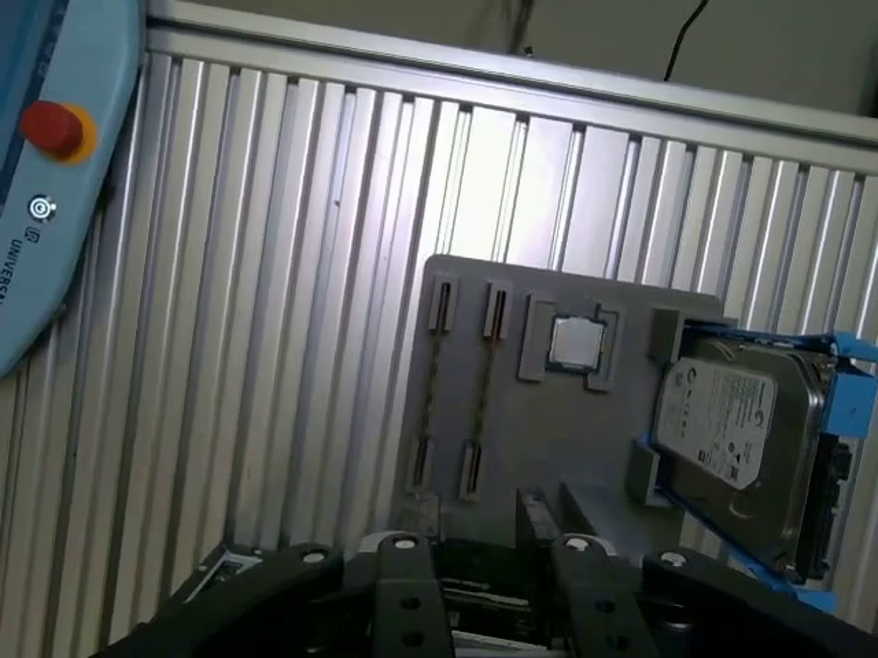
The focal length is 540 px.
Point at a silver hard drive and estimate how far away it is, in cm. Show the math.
Location: (733, 411)
Edge pixels: (733, 537), (764, 346)
Size in the image = √((764 - 733)² + (537 - 346)²) = 193 px
Actual size ≈ 9.6 cm
Distance = focal length · actual size / size in the image = 540 · 9.6 / 193 = 26.9 cm
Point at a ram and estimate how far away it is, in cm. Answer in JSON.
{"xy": [482, 390], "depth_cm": 37.0}
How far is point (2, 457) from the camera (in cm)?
38.2
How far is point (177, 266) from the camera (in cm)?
37.4
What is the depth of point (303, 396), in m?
0.380
